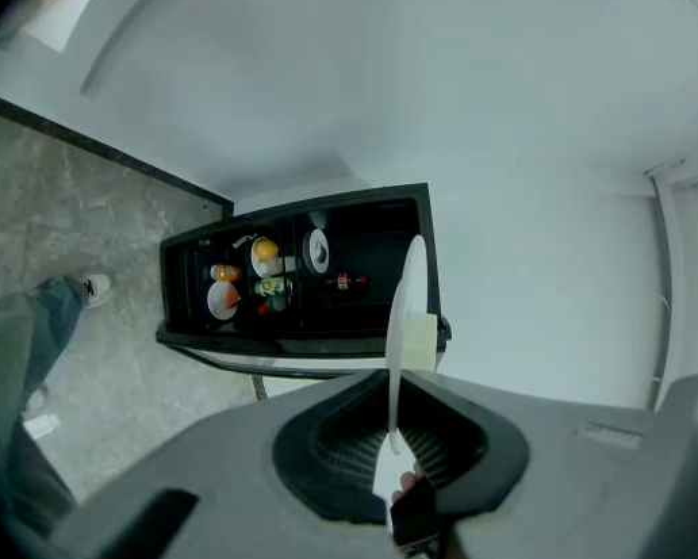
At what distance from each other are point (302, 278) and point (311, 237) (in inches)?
5.87

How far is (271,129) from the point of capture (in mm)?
561

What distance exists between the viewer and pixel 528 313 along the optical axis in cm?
69.0

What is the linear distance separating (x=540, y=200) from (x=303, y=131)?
1048 mm

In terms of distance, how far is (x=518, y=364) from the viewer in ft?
2.29

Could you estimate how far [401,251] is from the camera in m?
0.75

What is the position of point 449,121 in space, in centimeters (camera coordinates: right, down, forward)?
(30.0, -50.8, 49.3)

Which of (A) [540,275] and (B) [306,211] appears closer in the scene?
(B) [306,211]

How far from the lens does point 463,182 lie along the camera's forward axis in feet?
2.53

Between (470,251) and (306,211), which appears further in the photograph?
(470,251)

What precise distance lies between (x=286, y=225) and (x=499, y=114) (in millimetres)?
763

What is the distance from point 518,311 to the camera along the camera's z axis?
2.310 ft

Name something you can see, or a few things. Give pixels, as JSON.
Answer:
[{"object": "white plate", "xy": [407, 303]}, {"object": "pale yellow block", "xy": [418, 344]}, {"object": "black mini fridge", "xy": [395, 222]}]

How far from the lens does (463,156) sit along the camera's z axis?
0.67 metres

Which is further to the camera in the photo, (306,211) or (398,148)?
(398,148)

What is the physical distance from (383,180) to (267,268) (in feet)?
2.06

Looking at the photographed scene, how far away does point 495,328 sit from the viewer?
737 mm

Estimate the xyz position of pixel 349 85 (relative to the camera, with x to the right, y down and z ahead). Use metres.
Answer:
(-0.019, -0.490, 0.404)
